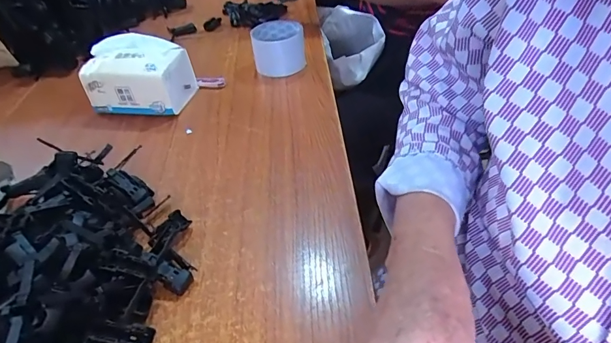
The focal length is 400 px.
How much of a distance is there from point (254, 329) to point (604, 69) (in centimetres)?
29.6

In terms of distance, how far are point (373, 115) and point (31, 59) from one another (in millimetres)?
624

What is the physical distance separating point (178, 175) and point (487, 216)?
13.61 inches

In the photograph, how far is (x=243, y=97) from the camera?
0.60 metres

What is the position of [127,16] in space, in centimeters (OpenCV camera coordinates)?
(-38.7, -33.7, 87.0)

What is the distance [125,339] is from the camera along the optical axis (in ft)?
1.03

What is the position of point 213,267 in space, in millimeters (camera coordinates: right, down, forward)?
(-88, 91, 382)

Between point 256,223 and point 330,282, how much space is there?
104mm

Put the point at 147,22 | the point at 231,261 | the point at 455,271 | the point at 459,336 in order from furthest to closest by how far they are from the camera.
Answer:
the point at 147,22 > the point at 231,261 > the point at 455,271 > the point at 459,336

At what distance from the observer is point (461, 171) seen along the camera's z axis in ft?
1.01

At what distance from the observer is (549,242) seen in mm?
232

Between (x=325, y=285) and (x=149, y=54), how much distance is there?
40.6 cm

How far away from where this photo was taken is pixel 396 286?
0.24 meters

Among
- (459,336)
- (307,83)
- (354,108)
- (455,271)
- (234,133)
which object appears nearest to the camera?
(459,336)

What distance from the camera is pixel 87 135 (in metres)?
0.55

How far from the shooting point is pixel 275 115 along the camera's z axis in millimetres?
567

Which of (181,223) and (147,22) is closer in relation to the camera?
(181,223)

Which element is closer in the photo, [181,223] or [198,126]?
[181,223]

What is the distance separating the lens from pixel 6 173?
47.0cm

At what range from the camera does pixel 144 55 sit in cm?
55.5

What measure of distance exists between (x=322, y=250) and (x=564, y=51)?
0.831ft

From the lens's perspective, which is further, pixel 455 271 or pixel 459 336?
pixel 455 271

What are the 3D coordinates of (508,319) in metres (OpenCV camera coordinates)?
(0.150, 0.110, 0.296)
